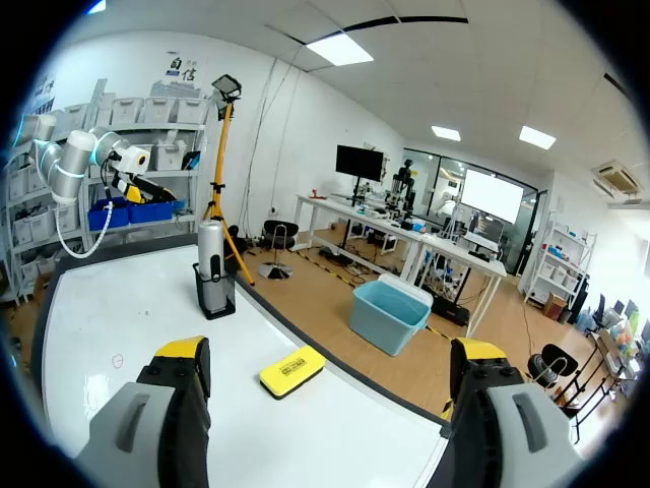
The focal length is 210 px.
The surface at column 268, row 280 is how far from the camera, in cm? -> about 205.0 centimetres
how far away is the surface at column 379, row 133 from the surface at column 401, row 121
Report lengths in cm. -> about 62.0 centimetres
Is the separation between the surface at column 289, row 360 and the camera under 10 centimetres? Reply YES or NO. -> NO
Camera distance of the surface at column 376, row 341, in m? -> about 1.436 metres
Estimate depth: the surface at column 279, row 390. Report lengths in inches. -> about 9.8 inches
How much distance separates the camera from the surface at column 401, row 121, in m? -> about 4.014 metres
